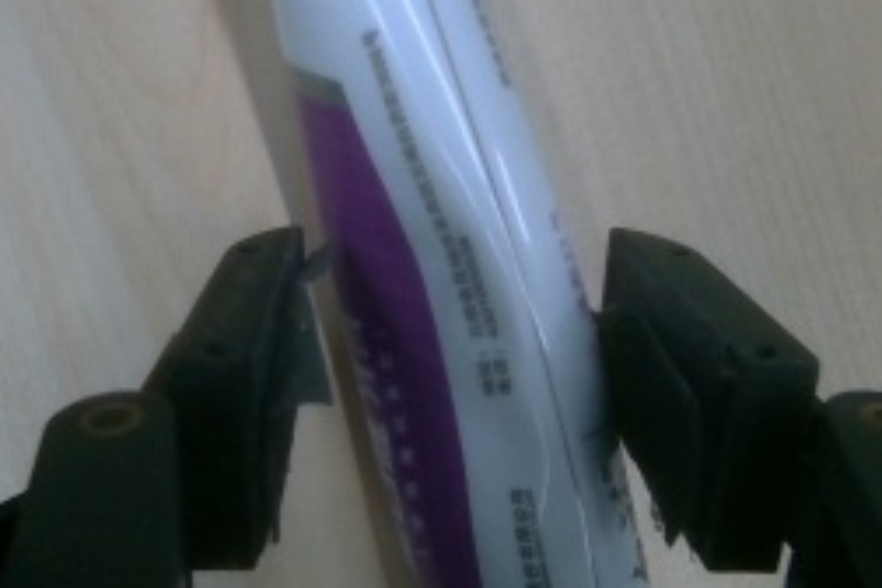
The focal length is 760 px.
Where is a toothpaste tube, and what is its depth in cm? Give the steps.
Location: (432, 250)
Edge pixels: (343, 258), (554, 208)
Size in the image = √((554 - 343)² + (258 - 208)²) = 217 px
True size ≈ 2.8 cm
Distance from the camera = focal length × true size / size in the image = 760 × 2.8 / 217 = 9.8 cm
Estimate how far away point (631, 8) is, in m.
0.125
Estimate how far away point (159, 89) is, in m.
0.118
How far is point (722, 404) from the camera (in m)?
0.068
